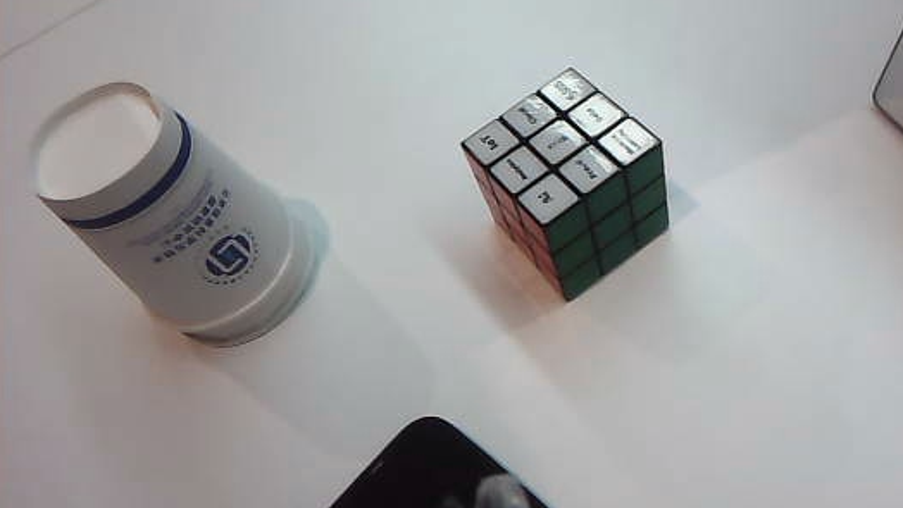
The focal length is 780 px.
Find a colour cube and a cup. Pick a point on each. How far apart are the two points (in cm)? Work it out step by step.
Colour cube: at (567, 167), depth ≈ 29.2 cm
Cup: at (193, 233), depth ≈ 29.4 cm
Offset in the image plane ≈ 14.2 cm
Depth offset = 29.4 - 29.2 = 0.2 cm
Distance = √(offset in the image plane² + depth offset²) = √(14.2² + 0.2²) = 14.2 cm
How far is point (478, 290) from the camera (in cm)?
33.6
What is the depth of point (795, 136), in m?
0.350
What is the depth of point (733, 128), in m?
0.359
